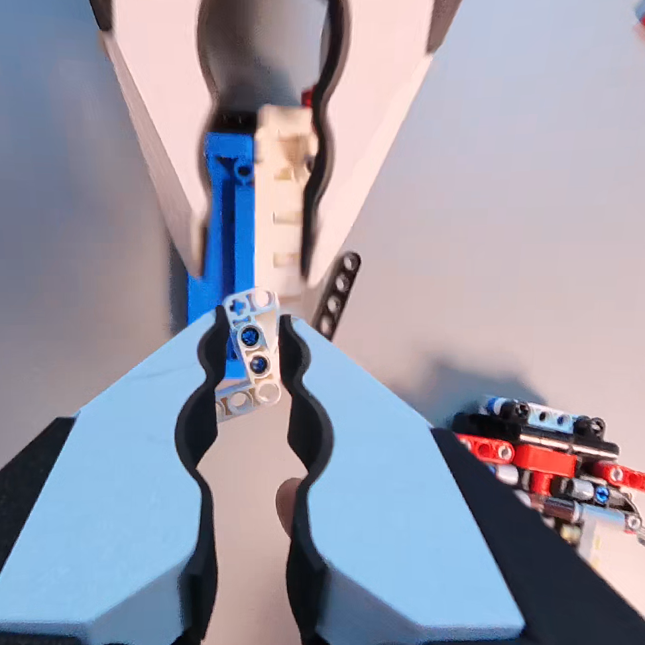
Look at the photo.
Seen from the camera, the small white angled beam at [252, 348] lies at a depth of 14 cm.
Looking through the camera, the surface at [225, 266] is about 20 cm away.
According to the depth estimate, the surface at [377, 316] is 22 cm from the camera.
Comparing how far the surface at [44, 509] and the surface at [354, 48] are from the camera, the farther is the surface at [354, 48].
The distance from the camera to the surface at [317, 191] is 14 cm.
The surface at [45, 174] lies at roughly 19 cm from the camera.
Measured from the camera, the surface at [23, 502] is 7 cm away.
